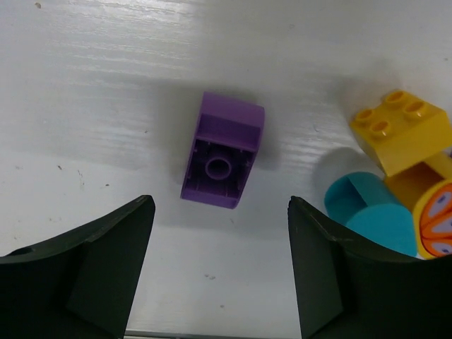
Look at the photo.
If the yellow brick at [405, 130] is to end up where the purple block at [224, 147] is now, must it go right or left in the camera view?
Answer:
left
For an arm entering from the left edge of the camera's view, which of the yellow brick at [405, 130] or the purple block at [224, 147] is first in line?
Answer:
the purple block
